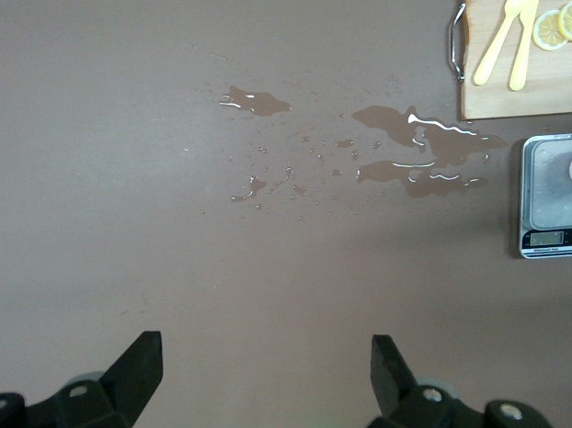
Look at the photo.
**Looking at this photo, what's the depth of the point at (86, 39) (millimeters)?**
About 565 millimeters from the camera.

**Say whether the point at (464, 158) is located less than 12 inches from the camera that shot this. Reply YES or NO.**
NO.

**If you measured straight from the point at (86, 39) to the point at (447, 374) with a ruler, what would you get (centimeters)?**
The distance is about 84.2 centimeters.

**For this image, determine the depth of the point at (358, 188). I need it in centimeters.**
The camera is 59.9 centimeters from the point at (358, 188).

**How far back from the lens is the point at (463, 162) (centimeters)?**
It's 59.0 centimeters away.

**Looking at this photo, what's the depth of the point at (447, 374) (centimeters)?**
I'd estimate 64.6 centimeters.

